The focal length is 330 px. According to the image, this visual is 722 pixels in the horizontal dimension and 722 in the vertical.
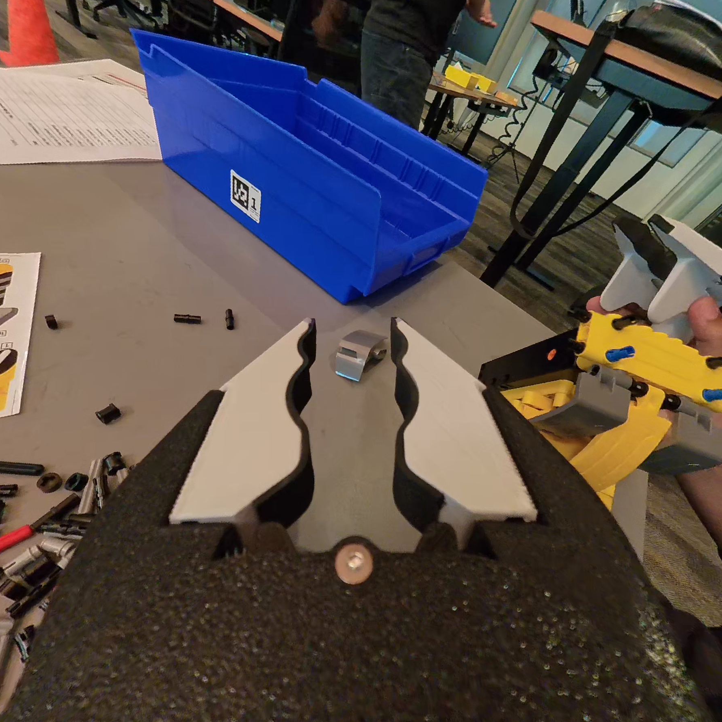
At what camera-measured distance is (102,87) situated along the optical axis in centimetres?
41.2

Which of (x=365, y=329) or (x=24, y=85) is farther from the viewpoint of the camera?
(x=24, y=85)

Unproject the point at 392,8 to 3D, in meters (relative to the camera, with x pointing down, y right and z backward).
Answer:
(-1.188, 0.104, -1.082)

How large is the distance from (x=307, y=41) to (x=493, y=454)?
6.820 feet

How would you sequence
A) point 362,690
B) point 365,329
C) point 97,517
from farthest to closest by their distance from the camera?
point 365,329
point 97,517
point 362,690

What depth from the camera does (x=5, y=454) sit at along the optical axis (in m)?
0.141

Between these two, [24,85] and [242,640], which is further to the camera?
[24,85]

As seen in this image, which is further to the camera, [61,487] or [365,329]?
[365,329]

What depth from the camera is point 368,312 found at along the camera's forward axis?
292 mm

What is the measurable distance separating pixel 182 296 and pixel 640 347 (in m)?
0.273

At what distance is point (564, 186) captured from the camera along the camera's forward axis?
123.6 cm

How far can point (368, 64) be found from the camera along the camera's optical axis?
1206 mm

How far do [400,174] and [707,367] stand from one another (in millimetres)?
348

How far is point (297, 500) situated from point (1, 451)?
16.0 cm

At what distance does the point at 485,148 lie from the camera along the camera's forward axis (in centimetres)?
476.5

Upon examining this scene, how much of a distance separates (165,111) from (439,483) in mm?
396

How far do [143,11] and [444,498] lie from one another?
533.3 centimetres

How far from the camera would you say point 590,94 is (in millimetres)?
1317

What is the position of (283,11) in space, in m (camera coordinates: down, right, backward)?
(-1.876, -0.418, -1.715)

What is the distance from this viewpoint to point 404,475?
7.2 cm

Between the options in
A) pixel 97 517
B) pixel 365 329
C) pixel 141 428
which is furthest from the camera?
pixel 365 329

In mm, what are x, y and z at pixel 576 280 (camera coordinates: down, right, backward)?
(-649, 1735, -2654)

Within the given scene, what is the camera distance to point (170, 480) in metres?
0.069
